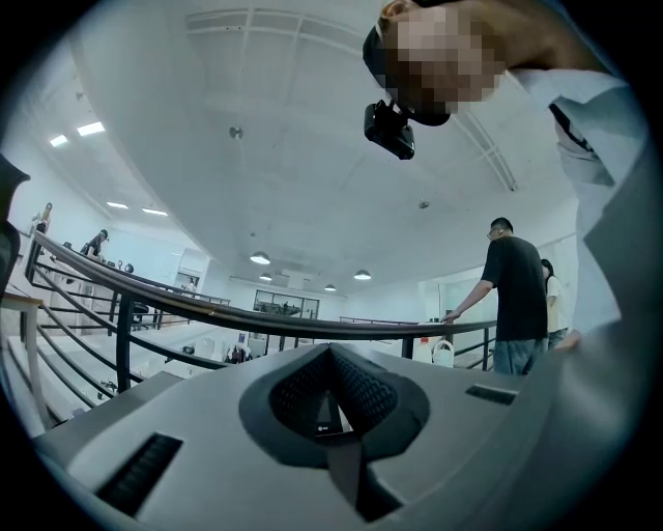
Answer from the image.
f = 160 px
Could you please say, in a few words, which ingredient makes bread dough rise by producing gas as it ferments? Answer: Yeast
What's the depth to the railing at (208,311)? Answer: 0.48 m.
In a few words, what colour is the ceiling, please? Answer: It is white.
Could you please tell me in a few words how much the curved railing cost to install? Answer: Sorry, the photo can't tell.
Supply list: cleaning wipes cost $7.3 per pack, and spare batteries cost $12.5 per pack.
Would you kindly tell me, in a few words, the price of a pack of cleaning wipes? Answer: $7.3 per pack
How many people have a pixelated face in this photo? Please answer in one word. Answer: One
